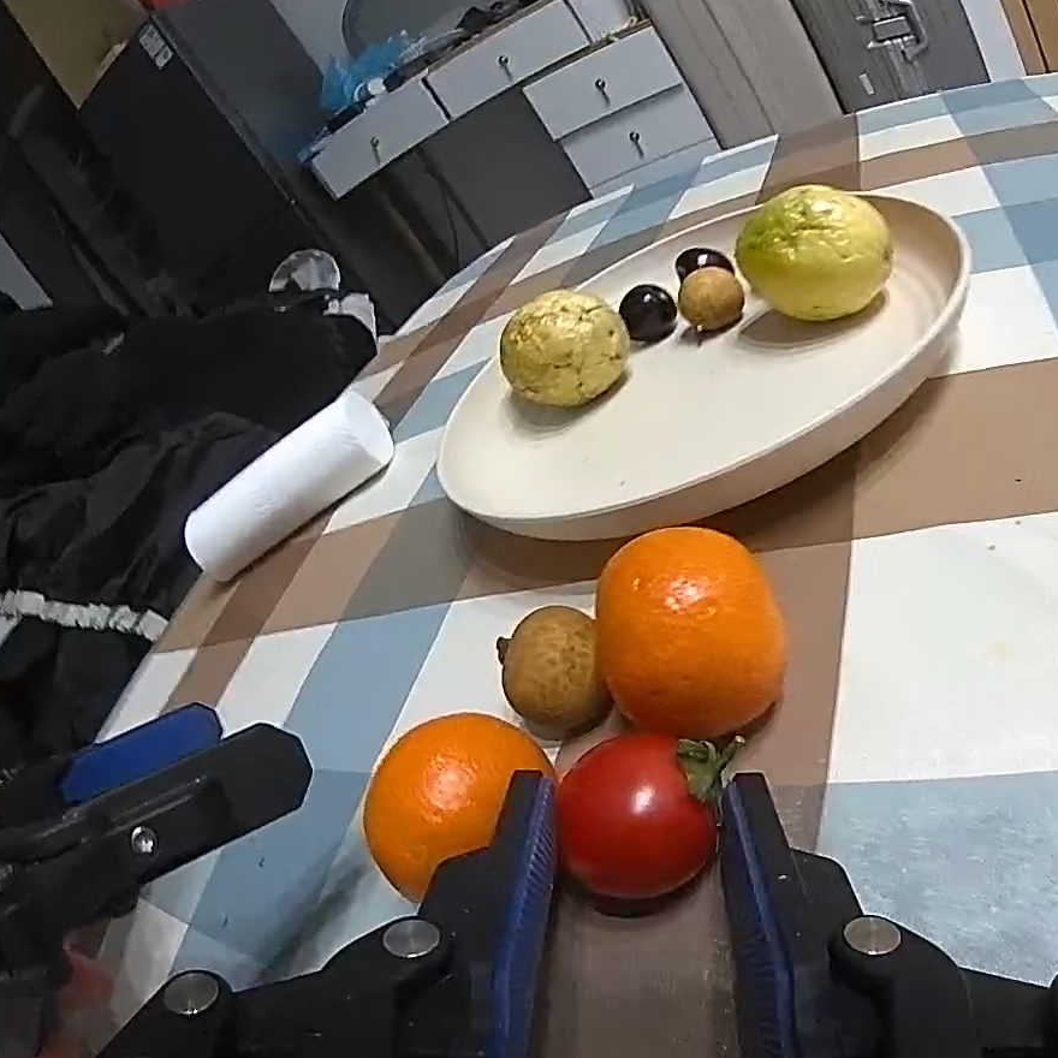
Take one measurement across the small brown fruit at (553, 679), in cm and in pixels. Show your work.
Real span ≈ 3.1 cm
Opposite edges: (537, 608), (566, 735)
Span in the image = sqrt((566 - 537)^2 + (735 - 608)^2) = 130 px
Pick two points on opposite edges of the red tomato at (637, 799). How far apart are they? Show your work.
Real span ≈ 3.1 cm
Opposite edges: (624, 899), (646, 733)
Span in the image = sqrt((646 - 624)^2 + (899 - 733)^2) = 167 px
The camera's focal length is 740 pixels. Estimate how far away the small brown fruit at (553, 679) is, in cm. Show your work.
Distance = focal length * real span / span in the image = 740 * 3.1 / 130 = 17.6 cm
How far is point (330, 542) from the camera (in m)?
0.34
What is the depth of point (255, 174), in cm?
168.6
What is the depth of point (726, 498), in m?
0.18
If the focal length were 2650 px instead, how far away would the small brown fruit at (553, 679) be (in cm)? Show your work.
Distance = focal length * real span / span in the image = 2650 * 3.1 / 130 = 63.2 cm
